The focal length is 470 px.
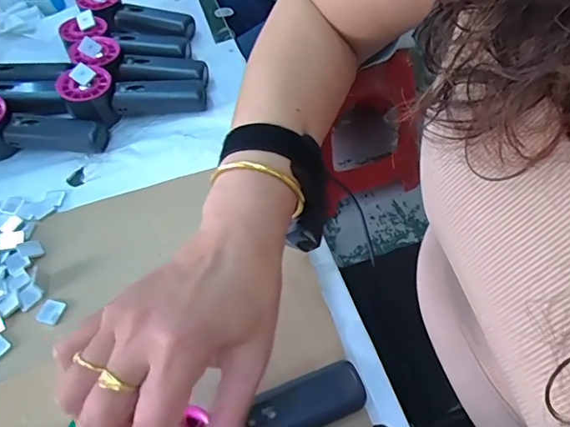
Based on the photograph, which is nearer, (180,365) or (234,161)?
(180,365)

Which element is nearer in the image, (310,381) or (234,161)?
(234,161)

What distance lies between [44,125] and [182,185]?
17.4 cm

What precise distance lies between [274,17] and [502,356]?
0.280m

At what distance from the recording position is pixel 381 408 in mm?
353

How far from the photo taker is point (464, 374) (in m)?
0.345

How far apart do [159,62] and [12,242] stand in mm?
261

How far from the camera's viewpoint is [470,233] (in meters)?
0.221

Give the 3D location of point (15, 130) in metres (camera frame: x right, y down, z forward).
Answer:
(-0.296, -0.091, 0.536)

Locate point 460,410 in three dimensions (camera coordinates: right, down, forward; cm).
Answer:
(14.9, 16.8, 39.0)

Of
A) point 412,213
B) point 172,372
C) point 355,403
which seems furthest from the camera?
point 412,213

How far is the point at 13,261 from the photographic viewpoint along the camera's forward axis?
0.466 meters

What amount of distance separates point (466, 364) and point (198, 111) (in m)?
0.403

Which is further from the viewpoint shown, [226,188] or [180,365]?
[226,188]

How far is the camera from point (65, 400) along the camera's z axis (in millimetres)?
244

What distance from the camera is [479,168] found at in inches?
7.44

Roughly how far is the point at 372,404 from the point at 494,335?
16.1cm

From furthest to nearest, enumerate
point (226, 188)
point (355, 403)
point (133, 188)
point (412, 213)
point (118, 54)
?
point (412, 213), point (118, 54), point (133, 188), point (355, 403), point (226, 188)

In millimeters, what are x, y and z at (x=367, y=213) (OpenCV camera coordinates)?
(240, -1, 1344)

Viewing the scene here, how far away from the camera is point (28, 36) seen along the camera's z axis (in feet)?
2.336

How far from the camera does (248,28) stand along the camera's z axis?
0.920m

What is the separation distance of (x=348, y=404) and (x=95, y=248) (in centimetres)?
28.7

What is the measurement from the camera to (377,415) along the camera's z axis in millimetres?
351
